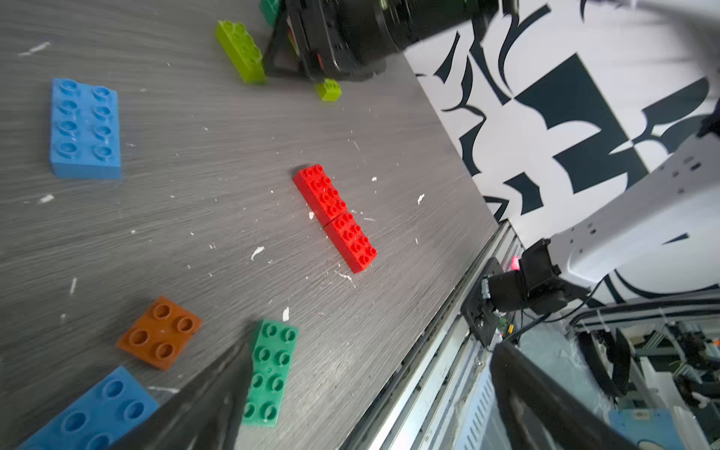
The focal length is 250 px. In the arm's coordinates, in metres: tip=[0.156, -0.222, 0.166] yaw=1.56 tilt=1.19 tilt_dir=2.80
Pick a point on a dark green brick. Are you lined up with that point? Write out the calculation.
Dark green brick: pixel (270, 374)
Spot straight below the gripper: (240, 380)
Error right in the image ≈ 0.015 m
Error up in the image ≈ 0.003 m
Image right, in the arm's axes = (cos(yaw), sin(yaw)) = (cos(1.56), sin(1.56)) = (0.011, 1.000)
Image up, in the arm's axes = (-sin(yaw), cos(yaw)) = (-1.000, 0.011)
Move = error right * image right + error up * image up = 0.015 * (0.011, 1.000) + 0.003 * (-1.000, 0.011) = (-0.003, 0.015) m
New position = tip + move = (0.156, -0.222) + (-0.003, 0.015) = (0.153, -0.207) m
Length of the move = sqrt((-0.003)^2 + 0.015^2) = 0.015 m
Lined up (within 0.02 m)? 0.015 < 0.02, so yes
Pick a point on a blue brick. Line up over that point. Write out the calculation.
Blue brick: pixel (93, 413)
Spot straight below the gripper: (240, 380)
Error right in the image ≈ -0.075 m
Error up in the image ≈ -0.018 m
Image right, in the arm's axes = (cos(yaw), sin(yaw)) = (cos(1.56), sin(1.56)) = (0.011, 1.000)
Image up, in the arm's axes = (-sin(yaw), cos(yaw)) = (-1.000, 0.011)
Move = error right * image right + error up * image up = -0.075 * (0.011, 1.000) + (-0.018) * (-1.000, 0.011) = (0.017, -0.075) m
New position = tip + move = (0.156, -0.222) + (0.017, -0.075) = (0.173, -0.297) m
Length of the move = sqrt(0.017^2 + (-0.075)^2) = 0.077 m
Lined up before moving (within 0.02 m)? 0.077 >= 0.02, so no
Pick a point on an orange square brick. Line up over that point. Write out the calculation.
Orange square brick: pixel (159, 333)
Spot straight below the gripper: (240, 380)
Error right in the image ≈ -0.061 m
Error up in the image ≈ 0.020 m
Image right, in the arm's axes = (cos(yaw), sin(yaw)) = (cos(1.56), sin(1.56)) = (0.011, 1.000)
Image up, in the arm's axes = (-sin(yaw), cos(yaw)) = (-1.000, 0.011)
Move = error right * image right + error up * image up = -0.061 * (0.011, 1.000) + 0.020 * (-1.000, 0.011) = (-0.021, -0.061) m
New position = tip + move = (0.156, -0.222) + (-0.021, -0.061) = (0.135, -0.283) m
Length of the move = sqrt((-0.021)^2 + (-0.061)^2) = 0.065 m
Lined up before moving (within 0.02 m)? 0.065 >= 0.02, so no
